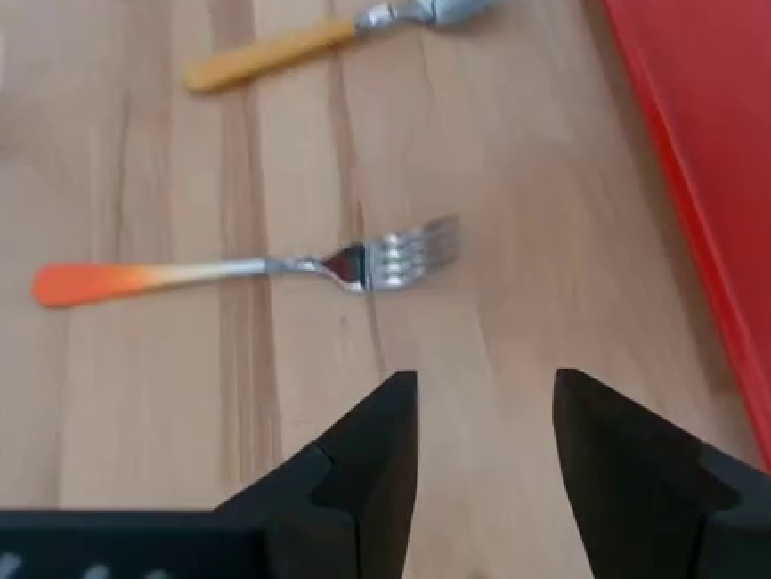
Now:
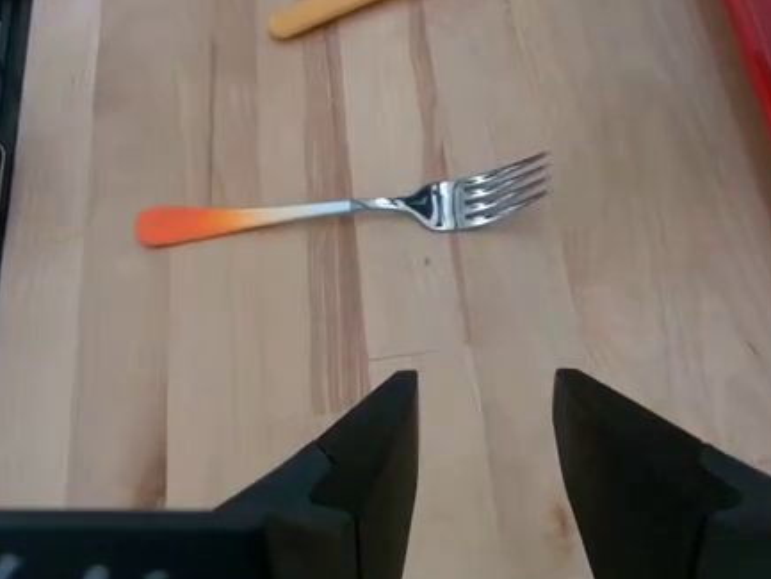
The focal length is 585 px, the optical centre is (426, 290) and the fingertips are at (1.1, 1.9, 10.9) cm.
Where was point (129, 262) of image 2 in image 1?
[23, 323]
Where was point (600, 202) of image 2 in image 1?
[514, 263]
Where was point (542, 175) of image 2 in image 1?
[458, 236]
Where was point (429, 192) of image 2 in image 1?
[345, 253]
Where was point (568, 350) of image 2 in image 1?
[485, 411]
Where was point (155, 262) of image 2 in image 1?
[53, 323]
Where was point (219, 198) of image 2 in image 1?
[127, 255]
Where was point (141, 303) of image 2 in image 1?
[36, 368]
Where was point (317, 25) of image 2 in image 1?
[236, 81]
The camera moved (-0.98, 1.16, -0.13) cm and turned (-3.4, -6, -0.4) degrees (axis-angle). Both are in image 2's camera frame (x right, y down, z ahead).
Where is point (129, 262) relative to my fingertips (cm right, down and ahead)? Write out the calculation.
Match in image 1: (23, 323)
Lens distortion: small
Without the rotation = (23, 323) rotated by (3.4, 6, 0.4) degrees = (108, 285)
Parallax in y = 285 - 262 = 23 px
Pixels from centre = 285 - 290 = -5 px
Depth = (focal length * move down - pixels from centre * move ahead) / parallax = (585 * 1.16 - (-5) * (-0.13)) / 23 = (678.6 - 0.65) / 23 = 677.95 / 23 = 29.5 cm
Right of the camera = (x - centre x) * depth / focal length = (129 - 426) * 29.5 / 585 = -15.0 cm
Down from the camera = (y - centre y) * depth / focal length = (262 - 290) * 29.5 / 585 = -1.4 cm
From the fingertips = (right, down, depth) - fingertips = (-15.0, -1.4, 29.5) - (1.1, 1.9, 10.9) = (-16.1, -3.3, 18.6) cm
Would closing now pinch that exact spot? no
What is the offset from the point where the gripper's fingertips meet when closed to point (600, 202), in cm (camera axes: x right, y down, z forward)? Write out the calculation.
Match in image 1: (514, 263)
Lens distortion: small
Without the rotation = (514, 263) rotated by (3.4, 6, 0.4) degrees = (579, 228)
Parallax in y = 228 - 202 = 26 px
Pixels from centre = 228 - 290 = -62 px
Depth = (focal length * move down - pixels from centre * move ahead) / parallax = (585 * 1.16 - (-62) * (-0.13)) / 26 = (678.6 - 8.06) / 26 = 670.54 / 26 = 25.8 cm
Right of the camera = (x - centre x) * depth / focal length = (600 - 426) * 25.8 / 585 = 7.7 cm
Down from the camera = (y - centre y) * depth / focal length = (202 - 290) * 25.8 / 585 = -3.9 cm
From the fingertips = (right, down, depth) - fingertips = (7.7, -3.9, 25.8) - (1.1, 1.9, 10.9) = (6.6, -5.8, 14.9) cm
Would closing now pinch that exact spot? no
